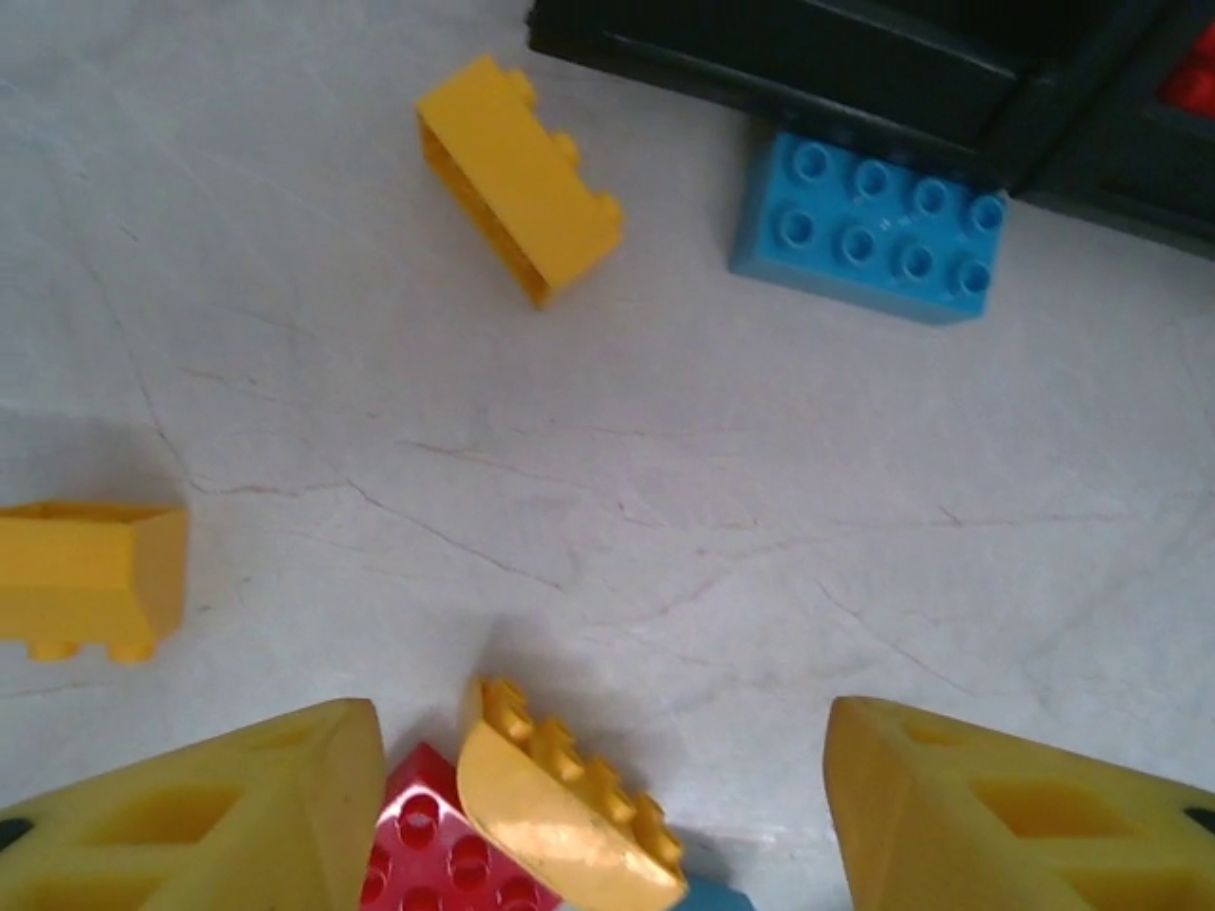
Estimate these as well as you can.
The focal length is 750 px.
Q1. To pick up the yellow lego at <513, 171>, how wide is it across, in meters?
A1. 0.048

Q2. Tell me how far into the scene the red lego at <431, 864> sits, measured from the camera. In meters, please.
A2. 0.170

